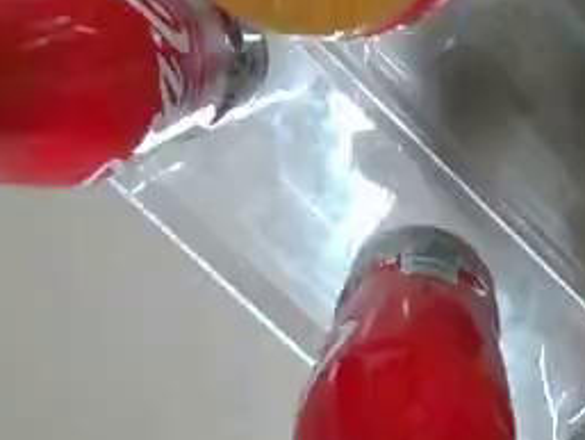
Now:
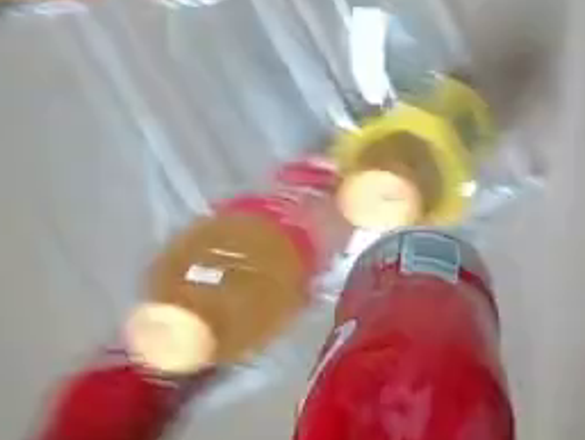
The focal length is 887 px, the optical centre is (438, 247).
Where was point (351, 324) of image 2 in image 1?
moved
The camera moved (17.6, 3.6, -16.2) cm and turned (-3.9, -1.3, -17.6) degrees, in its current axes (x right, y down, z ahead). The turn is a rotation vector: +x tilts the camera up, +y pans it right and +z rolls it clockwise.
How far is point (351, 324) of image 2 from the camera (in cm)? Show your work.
In image 1: it moved, so can't triangulate
Estimated depth ~ 21.8 cm
